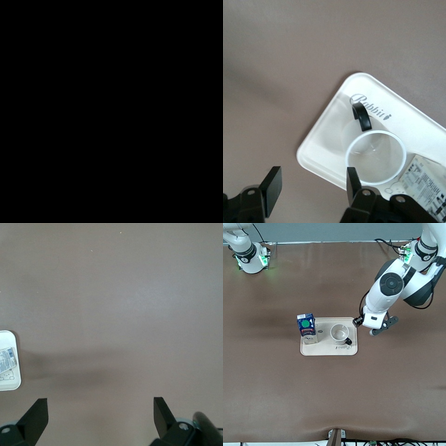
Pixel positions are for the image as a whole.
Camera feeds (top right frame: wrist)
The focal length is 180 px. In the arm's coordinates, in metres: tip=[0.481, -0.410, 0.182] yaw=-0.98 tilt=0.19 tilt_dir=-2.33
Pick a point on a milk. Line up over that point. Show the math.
Milk: at (434, 185)
Spot straight below the gripper: (315, 119)
Offset right in the image ~ 0.197 m
Offset up in the image ~ -0.096 m
Image right, in the arm's axes = (cos(yaw), sin(yaw)) = (cos(-0.98), sin(-0.98)) = (0.557, -0.830)
Image up, in the arm's axes = (-sin(yaw), cos(yaw)) = (0.830, 0.557)
Move = offset right * image right + offset up * image up = 0.197 * (0.557, -0.830) + (-0.096) * (0.830, 0.557) = (0.030, -0.217) m
Target = tip + move = (0.481, -0.410) + (0.030, -0.217) = (0.511, -0.627) m
Distance to move = sqrt(0.030**2 + (-0.217)**2) = 0.219 m
Lined up before moving (within 0.02 m)? 0.219 >= 0.02, so no
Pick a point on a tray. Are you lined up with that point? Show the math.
Tray: at (328, 139)
Spot straight below the gripper: (315, 119)
Offset right in the image ~ 0.025 m
Offset up in the image ~ -0.041 m
Image right, in the arm's axes = (cos(yaw), sin(yaw)) = (cos(-0.98), sin(-0.98)) = (0.557, -0.830)
Image up, in the arm's axes = (-sin(yaw), cos(yaw)) = (0.830, 0.557)
Move = offset right * image right + offset up * image up = 0.025 * (0.557, -0.830) + (-0.041) * (0.830, 0.557) = (-0.020, -0.044) m
Target = tip + move = (0.481, -0.410) + (-0.020, -0.044) = (0.461, -0.454) m
Distance to move = sqrt((-0.020)**2 + (-0.044)**2) = 0.048 m
Lined up (within 0.02 m)? 0.048 >= 0.02, so no
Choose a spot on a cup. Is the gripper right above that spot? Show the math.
Cup: at (377, 158)
Spot straight below the gripper: (315, 119)
Offset right in the image ~ 0.115 m
Offset up in the image ~ -0.072 m
Image right, in the arm's axes = (cos(yaw), sin(yaw)) = (cos(-0.98), sin(-0.98)) = (0.557, -0.830)
Image up, in the arm's axes = (-sin(yaw), cos(yaw)) = (0.830, 0.557)
Move = offset right * image right + offset up * image up = 0.115 * (0.557, -0.830) + (-0.072) * (0.830, 0.557) = (0.004, -0.136) m
Target = tip + move = (0.481, -0.410) + (0.004, -0.136) = (0.485, -0.546) m
Distance to move = sqrt(0.004**2 + (-0.136)**2) = 0.136 m
Lined up (within 0.02 m)? 0.136 >= 0.02, so no
